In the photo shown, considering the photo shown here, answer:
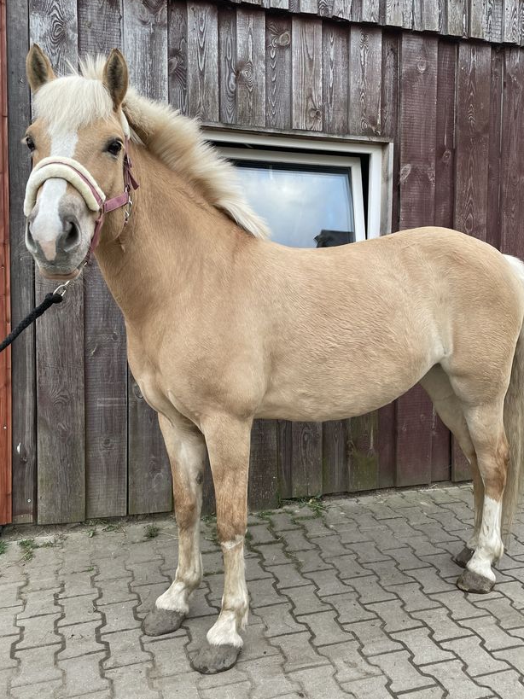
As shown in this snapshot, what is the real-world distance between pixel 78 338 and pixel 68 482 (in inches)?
35.9

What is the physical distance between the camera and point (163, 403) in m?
2.36

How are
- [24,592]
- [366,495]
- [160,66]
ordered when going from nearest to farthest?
[24,592] < [160,66] < [366,495]

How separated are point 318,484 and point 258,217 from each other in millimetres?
2121

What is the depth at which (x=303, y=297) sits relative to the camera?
248 cm

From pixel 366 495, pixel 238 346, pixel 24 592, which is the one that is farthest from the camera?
pixel 366 495

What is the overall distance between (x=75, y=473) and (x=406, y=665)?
2.22 meters

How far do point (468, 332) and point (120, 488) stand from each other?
7.67ft

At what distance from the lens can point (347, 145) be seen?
3.83m

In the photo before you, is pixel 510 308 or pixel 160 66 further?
pixel 160 66

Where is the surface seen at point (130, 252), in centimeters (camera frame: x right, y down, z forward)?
(-53, -39, 218)

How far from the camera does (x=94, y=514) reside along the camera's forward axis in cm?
352

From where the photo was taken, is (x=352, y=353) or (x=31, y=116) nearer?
(x=352, y=353)

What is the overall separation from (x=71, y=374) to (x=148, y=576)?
130 cm

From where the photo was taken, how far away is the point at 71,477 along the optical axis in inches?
136

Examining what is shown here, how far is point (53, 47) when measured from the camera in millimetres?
3162

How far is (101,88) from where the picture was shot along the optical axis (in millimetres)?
1861

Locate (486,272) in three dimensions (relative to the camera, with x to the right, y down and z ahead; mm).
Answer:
(1151, -395, 2787)

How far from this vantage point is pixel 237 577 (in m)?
2.31

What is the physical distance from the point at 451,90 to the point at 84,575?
4.00 metres

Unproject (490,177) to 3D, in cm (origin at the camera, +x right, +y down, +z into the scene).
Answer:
(173, -131, 410)

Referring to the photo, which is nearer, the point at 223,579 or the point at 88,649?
the point at 88,649

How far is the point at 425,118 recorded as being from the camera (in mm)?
3872
